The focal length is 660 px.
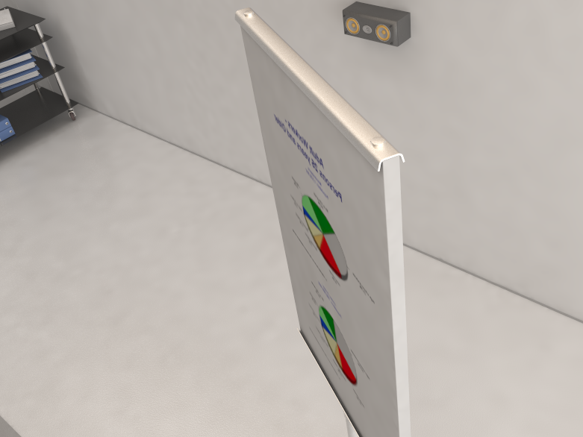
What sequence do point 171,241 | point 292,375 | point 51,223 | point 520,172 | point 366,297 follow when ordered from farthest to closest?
point 51,223
point 171,241
point 292,375
point 520,172
point 366,297

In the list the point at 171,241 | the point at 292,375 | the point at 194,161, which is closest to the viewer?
the point at 292,375

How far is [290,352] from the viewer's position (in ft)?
11.0

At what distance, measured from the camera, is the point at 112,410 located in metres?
3.24

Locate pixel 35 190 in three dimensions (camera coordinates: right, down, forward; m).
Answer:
(-1.83, -0.20, 4.81)

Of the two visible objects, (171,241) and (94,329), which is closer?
(94,329)

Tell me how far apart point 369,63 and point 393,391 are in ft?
7.25

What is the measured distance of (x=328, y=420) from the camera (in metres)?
3.02

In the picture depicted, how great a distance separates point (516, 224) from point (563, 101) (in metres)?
0.73

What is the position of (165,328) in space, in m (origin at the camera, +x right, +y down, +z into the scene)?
(-0.68, 0.60, 3.61)

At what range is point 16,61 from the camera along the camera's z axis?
5.03 metres

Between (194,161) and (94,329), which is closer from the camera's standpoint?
(94,329)

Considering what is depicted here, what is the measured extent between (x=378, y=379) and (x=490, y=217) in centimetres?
205

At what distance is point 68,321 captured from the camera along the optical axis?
3750mm

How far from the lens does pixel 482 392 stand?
9.90ft

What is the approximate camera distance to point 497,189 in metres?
3.13

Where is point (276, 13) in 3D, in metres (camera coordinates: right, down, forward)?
(-0.08, -1.08, 3.48)

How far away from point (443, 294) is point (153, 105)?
8.58 ft

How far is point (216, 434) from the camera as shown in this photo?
3.06m

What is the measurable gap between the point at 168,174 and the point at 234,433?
2.22m

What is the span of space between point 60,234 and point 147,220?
571mm

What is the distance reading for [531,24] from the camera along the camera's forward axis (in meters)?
2.55

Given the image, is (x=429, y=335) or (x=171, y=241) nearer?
(x=429, y=335)
